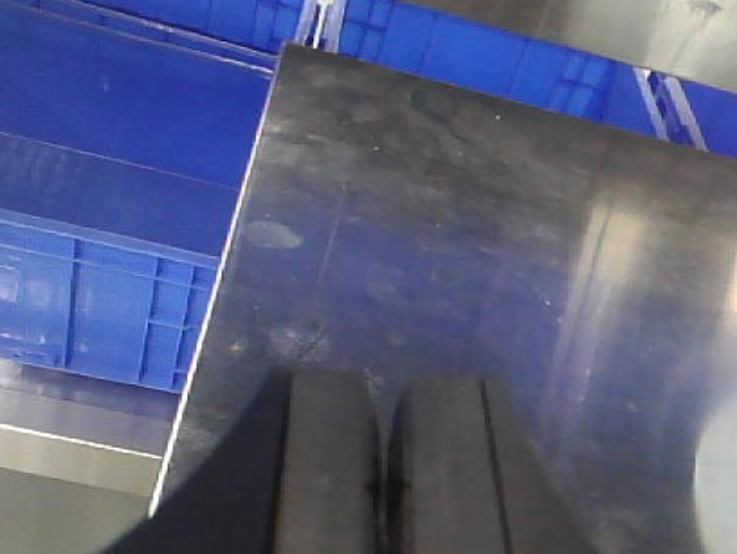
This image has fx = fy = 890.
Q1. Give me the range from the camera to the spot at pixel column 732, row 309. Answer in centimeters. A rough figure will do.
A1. About 43 cm from the camera.

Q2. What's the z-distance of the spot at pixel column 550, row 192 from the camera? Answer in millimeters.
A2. Its depth is about 461 mm.

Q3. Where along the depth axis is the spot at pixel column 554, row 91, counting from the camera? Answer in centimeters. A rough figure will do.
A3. About 112 cm from the camera.

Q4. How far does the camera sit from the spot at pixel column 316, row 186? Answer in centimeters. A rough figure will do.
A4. About 41 cm from the camera.

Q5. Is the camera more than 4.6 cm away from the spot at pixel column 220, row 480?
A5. Yes

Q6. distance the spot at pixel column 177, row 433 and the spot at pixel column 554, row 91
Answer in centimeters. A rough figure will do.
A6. 93 cm or so.

